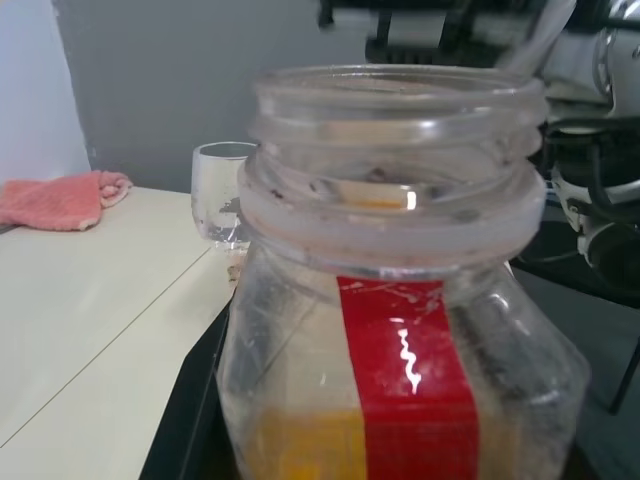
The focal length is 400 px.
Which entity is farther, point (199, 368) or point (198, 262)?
point (198, 262)

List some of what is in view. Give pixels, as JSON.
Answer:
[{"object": "wine glass", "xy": [222, 195]}, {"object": "bottle", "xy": [400, 301]}]

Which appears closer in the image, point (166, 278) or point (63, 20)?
point (166, 278)

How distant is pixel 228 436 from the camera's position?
6.1cm

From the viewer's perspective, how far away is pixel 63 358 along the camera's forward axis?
340 mm

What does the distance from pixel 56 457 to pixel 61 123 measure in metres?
0.664

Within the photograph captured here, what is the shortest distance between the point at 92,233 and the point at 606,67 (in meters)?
0.602

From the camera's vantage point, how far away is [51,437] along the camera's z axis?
10.75 inches

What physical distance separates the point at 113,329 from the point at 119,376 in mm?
67

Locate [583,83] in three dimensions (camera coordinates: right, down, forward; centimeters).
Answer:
(14.3, -8.6, 21.1)

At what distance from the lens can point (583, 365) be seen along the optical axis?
0.070m

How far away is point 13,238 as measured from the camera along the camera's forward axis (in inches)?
20.92

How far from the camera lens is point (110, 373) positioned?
0.328 meters

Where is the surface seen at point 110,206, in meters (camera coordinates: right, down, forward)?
(-0.347, -0.058, 0.649)

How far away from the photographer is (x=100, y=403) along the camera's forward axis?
30.1cm

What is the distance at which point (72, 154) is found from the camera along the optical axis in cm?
75.9

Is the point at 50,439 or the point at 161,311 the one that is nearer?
the point at 50,439

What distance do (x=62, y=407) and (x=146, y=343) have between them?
8.3 centimetres
